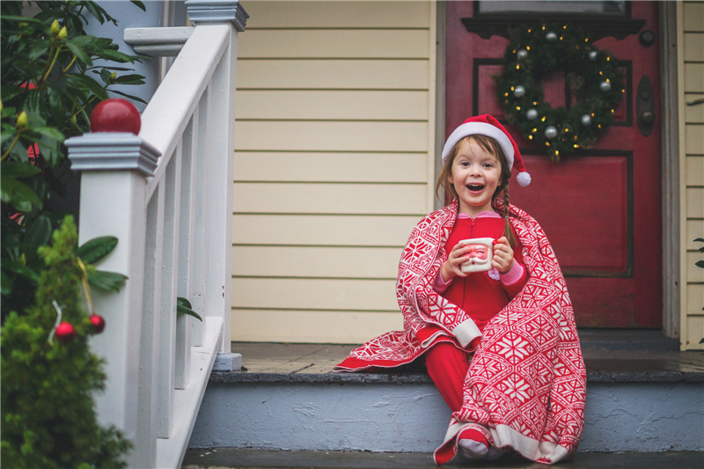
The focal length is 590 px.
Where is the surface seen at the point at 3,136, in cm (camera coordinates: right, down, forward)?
(-70, -20, 119)

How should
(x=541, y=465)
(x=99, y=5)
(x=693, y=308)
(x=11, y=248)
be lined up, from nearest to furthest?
(x=11, y=248)
(x=541, y=465)
(x=99, y=5)
(x=693, y=308)

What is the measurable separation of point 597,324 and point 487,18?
5.67 ft

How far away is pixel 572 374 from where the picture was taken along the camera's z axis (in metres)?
1.72

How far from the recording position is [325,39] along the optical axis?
10.5 ft

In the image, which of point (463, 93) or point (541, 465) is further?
point (463, 93)

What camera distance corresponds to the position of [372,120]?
125 inches

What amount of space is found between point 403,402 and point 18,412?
1051 mm

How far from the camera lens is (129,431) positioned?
121 cm

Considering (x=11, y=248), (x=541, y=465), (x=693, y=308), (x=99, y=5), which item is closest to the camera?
(x=11, y=248)

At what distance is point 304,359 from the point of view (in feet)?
7.45

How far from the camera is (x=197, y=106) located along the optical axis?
1.77m

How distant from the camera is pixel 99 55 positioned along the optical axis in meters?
1.62

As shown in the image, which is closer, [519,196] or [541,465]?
[541,465]

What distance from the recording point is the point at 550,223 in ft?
10.3

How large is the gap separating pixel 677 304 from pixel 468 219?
1.64 metres

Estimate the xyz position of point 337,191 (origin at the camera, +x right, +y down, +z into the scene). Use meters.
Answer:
(-0.08, -0.23, 3.16)

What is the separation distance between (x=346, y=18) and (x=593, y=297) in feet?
6.53

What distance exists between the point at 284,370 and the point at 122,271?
795 millimetres

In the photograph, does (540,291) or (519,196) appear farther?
(519,196)

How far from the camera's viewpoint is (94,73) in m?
1.99

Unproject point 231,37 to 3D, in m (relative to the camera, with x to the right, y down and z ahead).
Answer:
(-0.40, -0.65, 1.96)

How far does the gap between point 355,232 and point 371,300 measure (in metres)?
0.37
